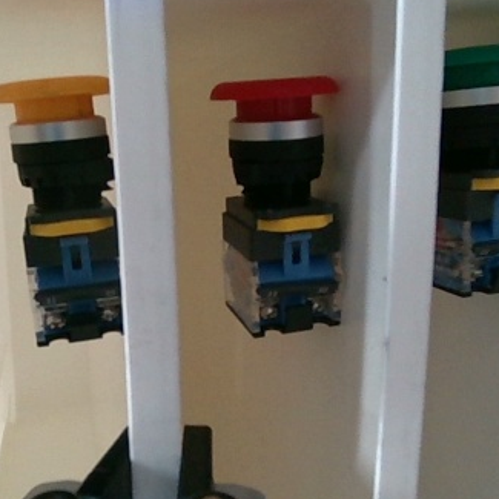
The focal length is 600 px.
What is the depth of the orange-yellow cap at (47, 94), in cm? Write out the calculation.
Real size ≈ 1.2 cm
Edges: (46, 78), (49, 122)
Apparent size = √((49 − 46)² + (122 − 78)²) = 44 px
Depth = focal length × real size ÷ apparent size = 600 × 1.2 ÷ 44 = 16.4 cm
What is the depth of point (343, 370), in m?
0.179
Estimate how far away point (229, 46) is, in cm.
22.7
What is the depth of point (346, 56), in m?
0.164
